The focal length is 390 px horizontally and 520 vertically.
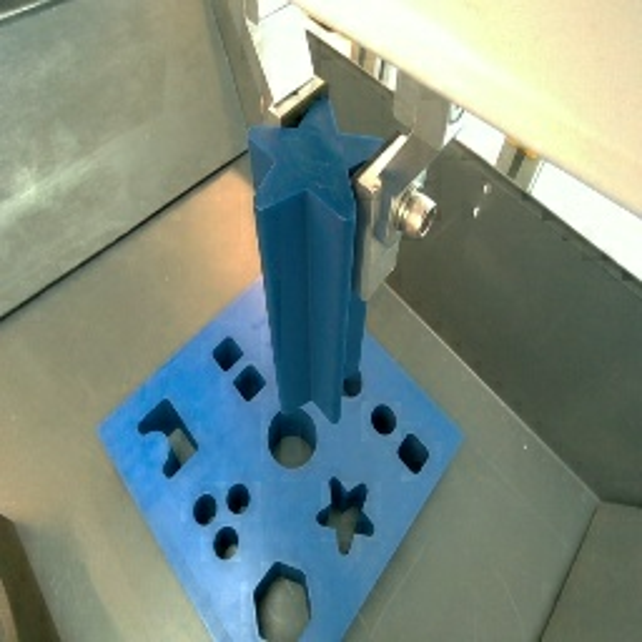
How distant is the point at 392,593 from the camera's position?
336mm

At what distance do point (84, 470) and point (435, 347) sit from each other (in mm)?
374

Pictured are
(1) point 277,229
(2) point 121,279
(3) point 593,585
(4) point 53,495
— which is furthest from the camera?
(2) point 121,279

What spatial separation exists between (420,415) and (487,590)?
5.02 inches

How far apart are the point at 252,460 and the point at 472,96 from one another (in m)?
0.294

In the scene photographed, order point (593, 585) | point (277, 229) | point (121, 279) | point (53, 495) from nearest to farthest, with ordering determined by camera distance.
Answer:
point (277, 229)
point (593, 585)
point (53, 495)
point (121, 279)

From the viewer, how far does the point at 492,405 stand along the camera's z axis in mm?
419

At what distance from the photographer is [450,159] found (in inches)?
14.53

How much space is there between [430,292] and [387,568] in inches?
8.76

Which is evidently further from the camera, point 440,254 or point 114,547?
point 440,254

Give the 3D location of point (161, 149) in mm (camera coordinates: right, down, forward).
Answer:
(-201, -171, 516)

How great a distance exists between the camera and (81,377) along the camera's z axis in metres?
0.407

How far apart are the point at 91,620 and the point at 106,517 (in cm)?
6.1

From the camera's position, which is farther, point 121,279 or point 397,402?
point 121,279

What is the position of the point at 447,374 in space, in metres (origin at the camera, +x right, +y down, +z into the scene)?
(0.148, 0.045, 0.433)

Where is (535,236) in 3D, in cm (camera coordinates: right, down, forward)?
(19.2, -5.4, 33.7)

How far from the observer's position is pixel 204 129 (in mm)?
545

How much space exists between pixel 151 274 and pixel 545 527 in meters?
0.468

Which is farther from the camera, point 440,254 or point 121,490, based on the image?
point 440,254

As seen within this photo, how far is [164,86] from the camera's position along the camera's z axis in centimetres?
51.5

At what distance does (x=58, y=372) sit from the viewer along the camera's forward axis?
0.408 metres

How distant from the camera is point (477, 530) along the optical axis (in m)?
0.362

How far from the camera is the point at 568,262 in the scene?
1.064 ft
